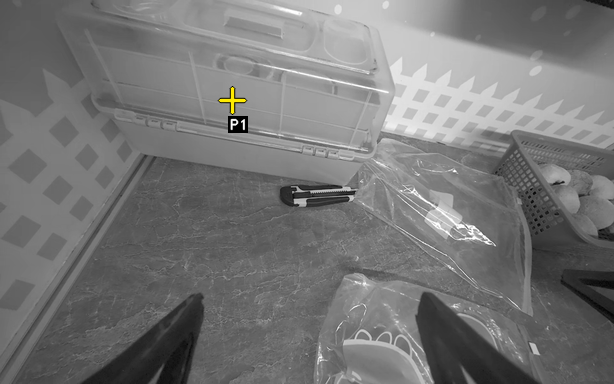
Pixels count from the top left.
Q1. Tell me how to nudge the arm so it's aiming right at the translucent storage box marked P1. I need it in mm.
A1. 102 millimeters to the left; 54 millimeters up.

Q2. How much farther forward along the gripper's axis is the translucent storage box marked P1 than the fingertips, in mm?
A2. 241 millimeters.

